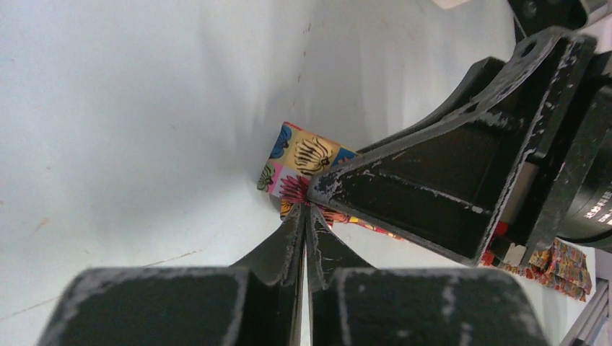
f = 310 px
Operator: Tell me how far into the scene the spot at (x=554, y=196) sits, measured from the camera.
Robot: 4.9 inches
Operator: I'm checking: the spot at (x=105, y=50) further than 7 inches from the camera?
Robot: no
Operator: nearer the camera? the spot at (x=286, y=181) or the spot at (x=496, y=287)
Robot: the spot at (x=496, y=287)
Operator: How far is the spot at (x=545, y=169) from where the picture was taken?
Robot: 5.0 inches
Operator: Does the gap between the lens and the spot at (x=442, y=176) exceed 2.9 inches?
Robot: yes
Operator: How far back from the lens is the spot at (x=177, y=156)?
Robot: 5.5 inches
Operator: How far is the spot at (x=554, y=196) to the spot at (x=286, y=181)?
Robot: 4.5 inches
